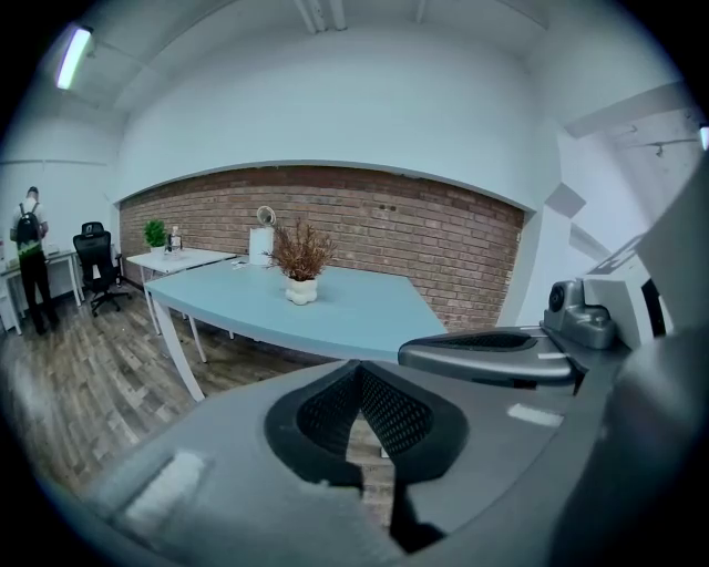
Q: Depth to point (398,200), please. [centimeters] Tell me briefly.
A: It's roughly 98.3 centimeters from the lens.
Q: In three-dimensional space, how far apart are point (298,363) and point (398,200) (centimeters)? Tell me briefly.
A: That's roughly 134.1 centimeters.
Q: Checking: how far is point (356,136) from my camera right now (centimeters)? Tell me briefly.
A: Around 78.6 centimeters.
Q: Depth reading at point (217,177) (centimeters)? Tell me briefly.
A: Looks like 100.1 centimeters.
Q: In this picture, how far from the camera is point (298,363) (centimeters)? Tell me briefly.
A: I'd say 114.8 centimeters.
Q: From this vantage point, how far off is point (339,270) (centimeters)? Tell me briefly.
A: It's 100.0 centimeters away.
Q: Range to point (472,204) (centimeters)? Tell me briefly.
A: Maybe 93.9 centimeters.
Q: Please tell me the depth of point (349,176) as seen from the camera. [centimeters] Tell me briefly.
A: Estimated at 96.5 centimeters.
